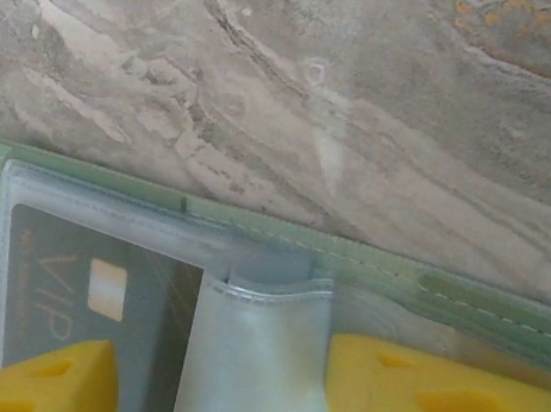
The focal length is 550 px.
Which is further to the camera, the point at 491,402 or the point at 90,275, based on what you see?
the point at 90,275

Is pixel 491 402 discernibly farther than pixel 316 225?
No

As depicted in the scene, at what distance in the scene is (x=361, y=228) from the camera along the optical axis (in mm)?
95

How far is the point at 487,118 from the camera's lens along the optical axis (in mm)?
85

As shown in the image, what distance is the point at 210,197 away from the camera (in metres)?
0.106

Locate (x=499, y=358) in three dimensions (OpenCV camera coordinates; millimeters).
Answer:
(34, 23, 90)

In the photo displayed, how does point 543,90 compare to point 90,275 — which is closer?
point 543,90

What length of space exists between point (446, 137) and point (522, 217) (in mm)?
16

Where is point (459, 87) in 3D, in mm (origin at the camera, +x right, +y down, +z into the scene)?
(28, -18, 85)

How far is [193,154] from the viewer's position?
0.346 ft

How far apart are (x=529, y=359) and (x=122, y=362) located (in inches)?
2.83

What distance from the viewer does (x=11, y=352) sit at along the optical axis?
119 mm

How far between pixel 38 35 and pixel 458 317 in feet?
0.336

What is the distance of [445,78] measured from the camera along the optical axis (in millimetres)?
86

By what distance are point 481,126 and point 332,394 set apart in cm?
5.1

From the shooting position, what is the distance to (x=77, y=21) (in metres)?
0.111

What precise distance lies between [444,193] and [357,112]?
19 millimetres

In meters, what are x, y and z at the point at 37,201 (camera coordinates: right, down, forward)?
(-0.049, -0.001, 0.108)

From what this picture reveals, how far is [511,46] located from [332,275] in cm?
4.6

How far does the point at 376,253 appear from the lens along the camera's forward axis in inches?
3.74

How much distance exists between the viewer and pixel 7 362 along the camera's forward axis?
121 mm
